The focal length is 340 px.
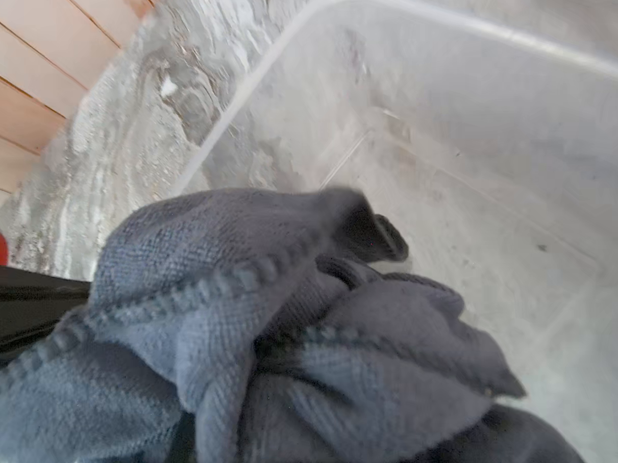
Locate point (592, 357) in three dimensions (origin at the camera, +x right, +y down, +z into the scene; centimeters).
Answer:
(11.5, 4.9, 17.8)

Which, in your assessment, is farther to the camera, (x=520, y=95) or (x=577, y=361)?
(x=520, y=95)

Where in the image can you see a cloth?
[240,334]

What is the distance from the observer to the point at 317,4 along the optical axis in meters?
0.26

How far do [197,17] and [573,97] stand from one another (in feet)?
0.94

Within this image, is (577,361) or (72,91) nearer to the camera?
(577,361)

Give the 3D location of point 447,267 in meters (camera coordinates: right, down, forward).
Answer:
(0.068, 0.017, 0.200)

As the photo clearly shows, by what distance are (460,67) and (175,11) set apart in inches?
10.53

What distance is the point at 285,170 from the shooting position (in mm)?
241

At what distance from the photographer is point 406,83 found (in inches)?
9.00

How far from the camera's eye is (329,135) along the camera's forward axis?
23.7 cm

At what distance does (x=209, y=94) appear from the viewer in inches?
10.97

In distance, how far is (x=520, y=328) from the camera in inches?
7.35

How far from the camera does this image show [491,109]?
0.21 m

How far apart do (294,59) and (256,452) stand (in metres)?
0.25

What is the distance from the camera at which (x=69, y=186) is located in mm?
313

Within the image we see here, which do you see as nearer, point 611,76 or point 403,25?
point 611,76

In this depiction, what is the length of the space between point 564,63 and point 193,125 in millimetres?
239
